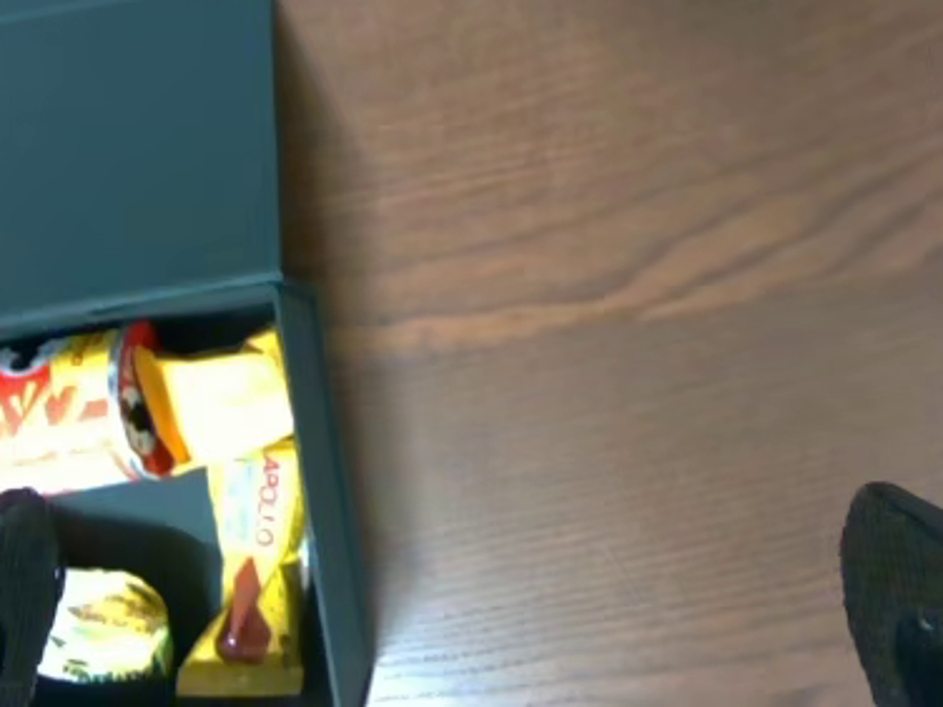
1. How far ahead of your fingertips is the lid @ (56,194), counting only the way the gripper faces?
I'd say 255 mm.
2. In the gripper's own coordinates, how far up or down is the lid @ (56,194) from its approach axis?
The up/down move of the end effector in its own frame that lines it up with the lid @ (56,194) is 51 mm down.
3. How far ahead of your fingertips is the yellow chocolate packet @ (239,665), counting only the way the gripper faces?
I'd say 173 mm.
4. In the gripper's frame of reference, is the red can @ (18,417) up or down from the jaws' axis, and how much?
The up/down offset of the red can @ (18,417) from the tool axis, in gripper coordinates, is 124 mm down.
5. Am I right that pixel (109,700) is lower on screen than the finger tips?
Yes.
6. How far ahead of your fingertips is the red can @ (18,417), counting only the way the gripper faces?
I'd say 194 mm.
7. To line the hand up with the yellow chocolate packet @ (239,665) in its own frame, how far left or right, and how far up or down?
It's 87 mm to the left and 239 mm down in the gripper's frame.
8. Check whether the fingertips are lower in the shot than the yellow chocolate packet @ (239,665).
No.
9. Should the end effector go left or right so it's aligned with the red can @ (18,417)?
Left.
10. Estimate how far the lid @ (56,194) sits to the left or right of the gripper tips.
Should be 165 mm to the left.
